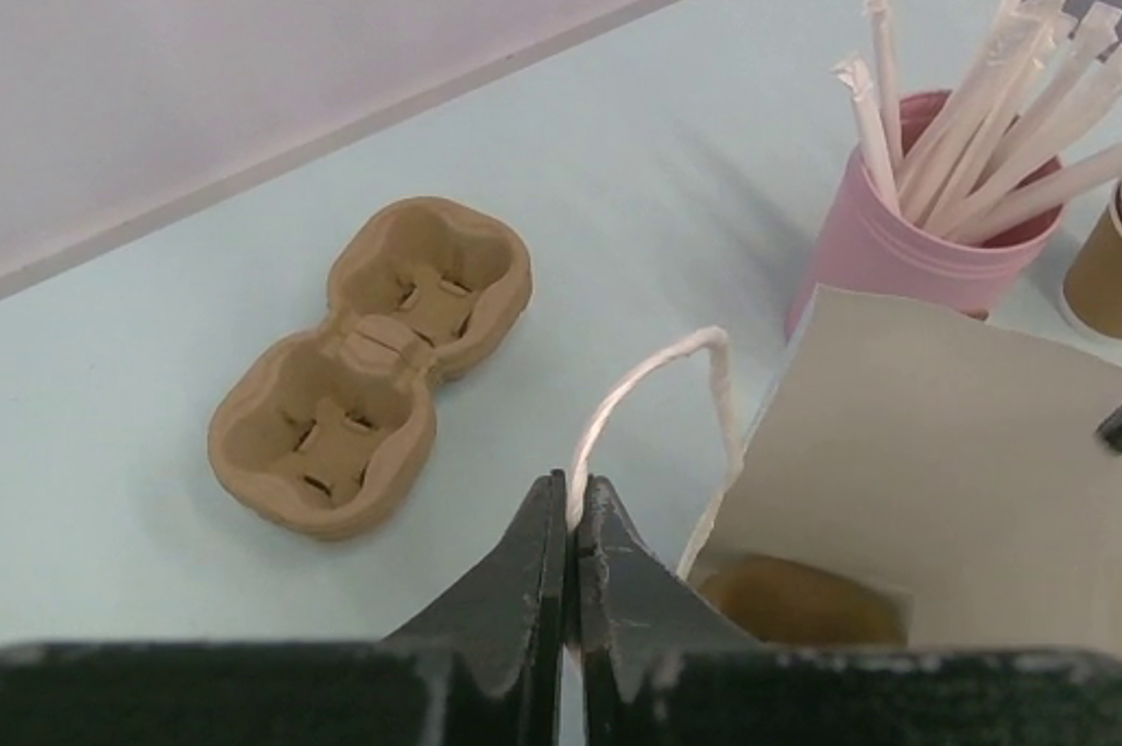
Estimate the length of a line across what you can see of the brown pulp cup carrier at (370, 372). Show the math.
Real size ≈ 21.3 cm
Edges: (263, 515), (487, 217)
Size in the image = √((487 - 263)² + (515 - 217)²) = 373 px
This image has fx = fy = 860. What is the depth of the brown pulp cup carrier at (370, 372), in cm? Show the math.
Distance from the camera = focal length × real size / size in the image = 860 × 21.3 / 373 = 49.1 cm
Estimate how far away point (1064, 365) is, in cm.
25.1
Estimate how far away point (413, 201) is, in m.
0.515
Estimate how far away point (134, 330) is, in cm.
54.3
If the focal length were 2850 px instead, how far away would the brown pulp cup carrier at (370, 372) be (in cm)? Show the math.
Distance from the camera = focal length × real size / size in the image = 2850 × 21.3 / 373 = 162.7 cm
